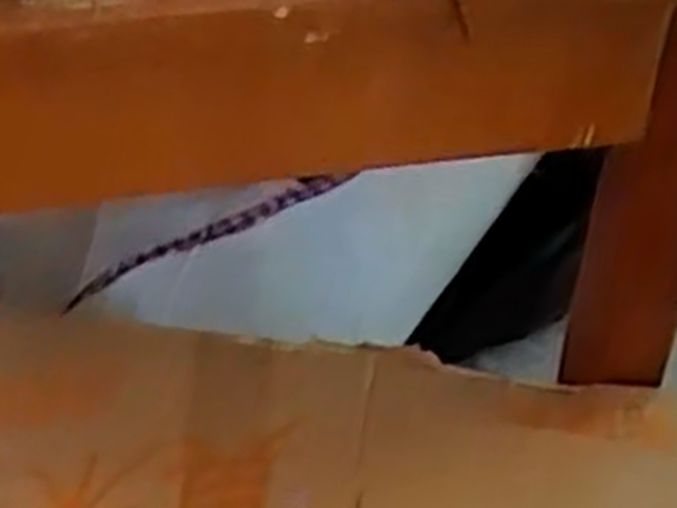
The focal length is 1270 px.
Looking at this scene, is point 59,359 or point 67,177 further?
point 59,359

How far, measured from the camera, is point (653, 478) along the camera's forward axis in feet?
2.10

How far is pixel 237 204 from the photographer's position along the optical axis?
1022 millimetres

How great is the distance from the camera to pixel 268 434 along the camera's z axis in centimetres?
65.2

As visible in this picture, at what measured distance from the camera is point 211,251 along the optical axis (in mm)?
1003

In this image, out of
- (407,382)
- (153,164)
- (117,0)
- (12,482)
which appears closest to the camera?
(117,0)

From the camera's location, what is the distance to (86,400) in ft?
2.18

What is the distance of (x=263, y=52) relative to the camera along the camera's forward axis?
481 mm

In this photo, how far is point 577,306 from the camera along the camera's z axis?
684 mm

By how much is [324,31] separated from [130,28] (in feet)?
0.24

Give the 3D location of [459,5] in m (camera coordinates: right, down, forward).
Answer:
(0.046, -0.096, 0.488)

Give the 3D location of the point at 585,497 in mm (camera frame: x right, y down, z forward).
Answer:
(120, 119, 635)

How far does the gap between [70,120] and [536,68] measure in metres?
0.19

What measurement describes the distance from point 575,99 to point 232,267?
0.48 m

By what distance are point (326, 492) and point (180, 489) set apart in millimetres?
72

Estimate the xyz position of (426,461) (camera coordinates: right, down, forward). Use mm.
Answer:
(44, 106, 654)

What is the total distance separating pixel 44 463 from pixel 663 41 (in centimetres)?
35.7

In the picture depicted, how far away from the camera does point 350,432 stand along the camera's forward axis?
663 millimetres

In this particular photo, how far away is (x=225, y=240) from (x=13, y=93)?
538 millimetres

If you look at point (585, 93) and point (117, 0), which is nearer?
point (117, 0)

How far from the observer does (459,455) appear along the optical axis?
0.65 meters

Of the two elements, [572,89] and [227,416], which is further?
[227,416]

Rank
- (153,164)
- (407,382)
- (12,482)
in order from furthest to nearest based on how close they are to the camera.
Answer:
(407,382) > (12,482) > (153,164)
